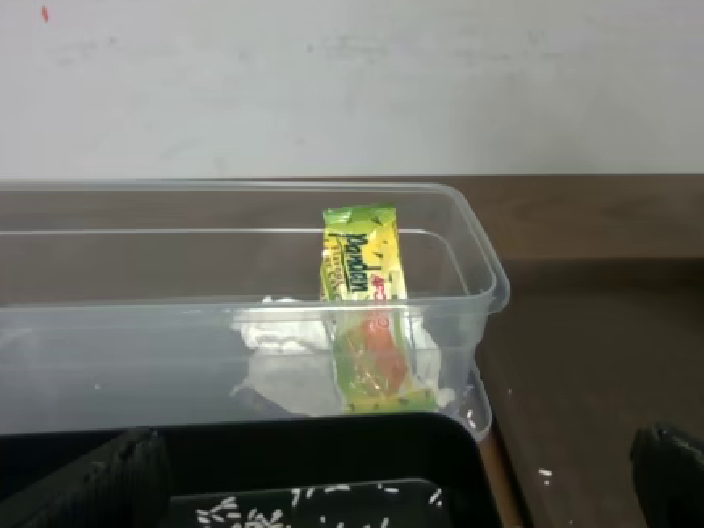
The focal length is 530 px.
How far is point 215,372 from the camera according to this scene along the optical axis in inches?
10.01

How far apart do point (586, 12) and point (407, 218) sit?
14.91 inches

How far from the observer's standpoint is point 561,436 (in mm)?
294

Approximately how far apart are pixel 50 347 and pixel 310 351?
112 millimetres

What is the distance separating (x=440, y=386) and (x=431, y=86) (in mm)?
390

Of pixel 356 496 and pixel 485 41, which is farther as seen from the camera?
pixel 485 41

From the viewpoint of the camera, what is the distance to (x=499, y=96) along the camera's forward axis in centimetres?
58.1

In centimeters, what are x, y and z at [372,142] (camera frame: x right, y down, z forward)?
(2.4, -13.7, 59.7)

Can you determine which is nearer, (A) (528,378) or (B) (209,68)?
(A) (528,378)

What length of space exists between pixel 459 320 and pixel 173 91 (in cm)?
43.6

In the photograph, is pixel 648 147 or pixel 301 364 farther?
pixel 648 147

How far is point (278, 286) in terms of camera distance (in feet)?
1.25

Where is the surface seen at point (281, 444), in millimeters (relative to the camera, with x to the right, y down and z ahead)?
(-33, 87, 255)

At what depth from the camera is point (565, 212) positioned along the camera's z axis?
549mm

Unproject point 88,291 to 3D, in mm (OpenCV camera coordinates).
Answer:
(-179, 19, 374)

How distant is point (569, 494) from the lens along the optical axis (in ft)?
0.86

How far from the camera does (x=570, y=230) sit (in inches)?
20.18

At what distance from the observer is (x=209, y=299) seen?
1.264 feet

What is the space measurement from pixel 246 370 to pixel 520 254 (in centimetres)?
30.3

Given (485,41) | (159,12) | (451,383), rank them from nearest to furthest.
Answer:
(451,383), (159,12), (485,41)

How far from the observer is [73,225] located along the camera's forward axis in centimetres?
34.4

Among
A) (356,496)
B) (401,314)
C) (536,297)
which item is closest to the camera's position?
(401,314)

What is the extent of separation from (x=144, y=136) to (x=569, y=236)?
1.479 feet
